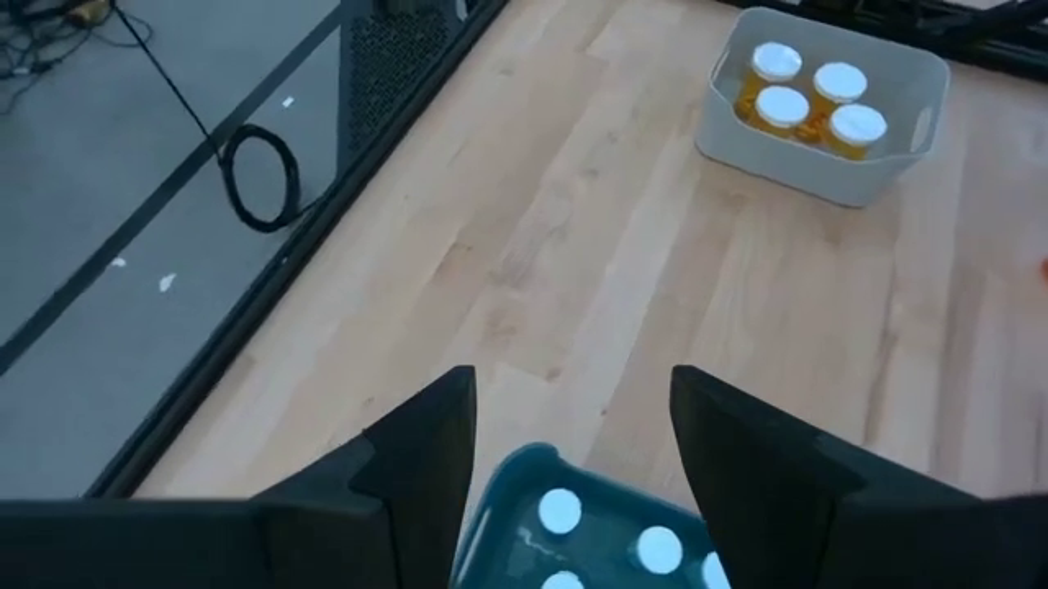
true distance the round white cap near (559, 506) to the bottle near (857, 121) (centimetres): 42
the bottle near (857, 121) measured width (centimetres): 4
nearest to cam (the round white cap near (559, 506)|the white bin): round white cap
